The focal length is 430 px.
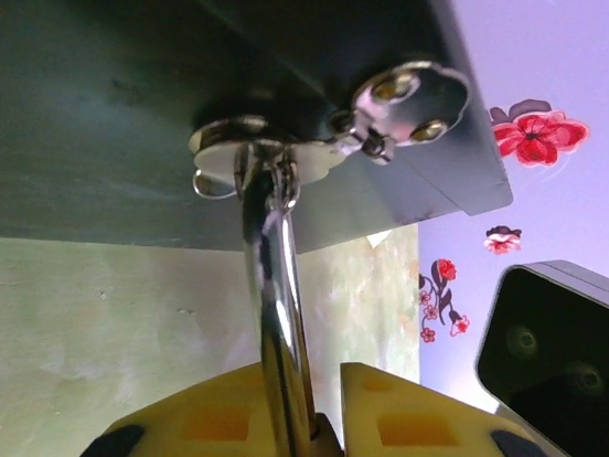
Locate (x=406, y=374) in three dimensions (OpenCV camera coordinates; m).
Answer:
(0.113, 0.162, 0.480)

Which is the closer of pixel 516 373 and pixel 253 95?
pixel 253 95

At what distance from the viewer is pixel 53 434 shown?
0.426ft

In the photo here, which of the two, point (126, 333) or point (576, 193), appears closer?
point (126, 333)

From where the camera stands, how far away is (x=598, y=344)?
10.7 cm

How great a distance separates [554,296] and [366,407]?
0.074 meters

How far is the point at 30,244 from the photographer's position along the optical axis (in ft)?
0.407

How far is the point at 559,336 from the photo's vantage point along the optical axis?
0.378 feet

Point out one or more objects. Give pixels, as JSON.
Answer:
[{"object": "metal hasp", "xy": [409, 99]}]

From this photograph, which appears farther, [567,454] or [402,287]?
[402,287]

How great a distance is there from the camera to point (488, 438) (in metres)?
0.061

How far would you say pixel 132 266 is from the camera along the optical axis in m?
0.157

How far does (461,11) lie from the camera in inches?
23.47

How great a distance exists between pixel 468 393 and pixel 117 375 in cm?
53.9

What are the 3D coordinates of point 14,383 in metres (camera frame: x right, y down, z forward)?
(-0.080, 0.043, 0.120)

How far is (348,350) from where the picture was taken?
0.331m

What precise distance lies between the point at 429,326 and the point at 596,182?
0.276 m
